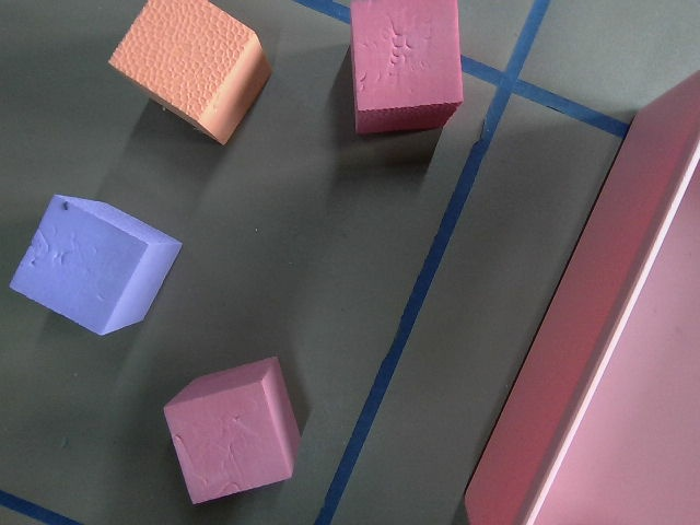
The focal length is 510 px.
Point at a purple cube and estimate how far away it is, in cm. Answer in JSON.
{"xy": [95, 265], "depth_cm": 28.3}
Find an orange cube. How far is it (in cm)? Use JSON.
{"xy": [195, 59], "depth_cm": 27.9}
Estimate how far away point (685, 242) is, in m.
0.338
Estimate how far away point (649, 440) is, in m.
0.341
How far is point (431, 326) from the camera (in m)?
0.342
